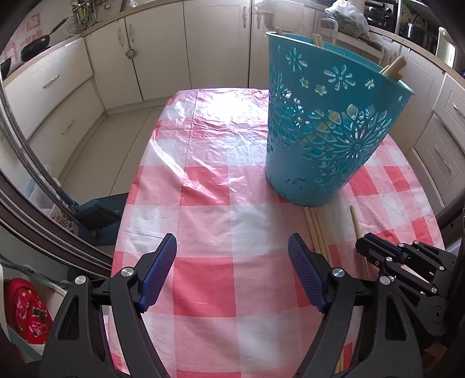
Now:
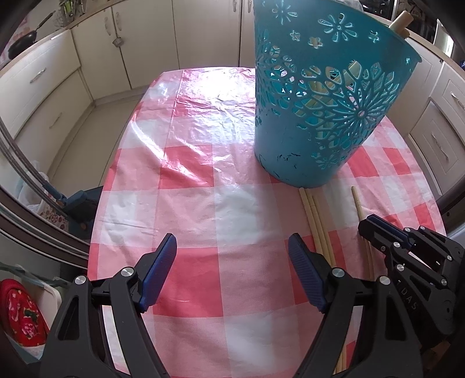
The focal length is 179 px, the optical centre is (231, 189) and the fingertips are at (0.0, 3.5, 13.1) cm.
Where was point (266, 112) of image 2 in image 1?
[277, 142]
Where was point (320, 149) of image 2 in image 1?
[322, 175]
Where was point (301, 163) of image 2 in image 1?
[306, 186]
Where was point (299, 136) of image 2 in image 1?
[304, 164]
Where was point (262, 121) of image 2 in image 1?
[274, 149]
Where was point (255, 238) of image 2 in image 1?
[264, 250]
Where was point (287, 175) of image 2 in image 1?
[293, 195]
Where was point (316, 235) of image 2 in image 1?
[317, 248]
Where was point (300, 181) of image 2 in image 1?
[305, 201]
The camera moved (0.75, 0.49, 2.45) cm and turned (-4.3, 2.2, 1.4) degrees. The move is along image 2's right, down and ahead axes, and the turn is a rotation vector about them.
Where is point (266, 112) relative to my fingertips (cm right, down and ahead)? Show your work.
In image 1: (277, 142)
Lens distortion: too large to triangulate
Depth by eye: about 12.7 cm
Right of the camera: about 2.7 cm
Down from the camera: about -5.9 cm
Offset = (right, down, depth) - fingertips = (2.7, -5.9, 12.7) - (0.0, 3.5, 13.1) = (2.7, -9.4, -0.4) cm
Between the fingers? no
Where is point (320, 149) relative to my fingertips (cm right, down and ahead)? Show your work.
In image 1: (322, 175)
Lens distortion: too large to triangulate
Depth by eye: about 11.8 cm
Right of the camera: about 6.6 cm
Down from the camera: about -2.9 cm
Offset = (right, down, depth) - fingertips = (6.6, -2.9, 11.8) - (0.0, 3.5, 13.1) = (6.6, -6.4, -1.3) cm
Between the fingers? no
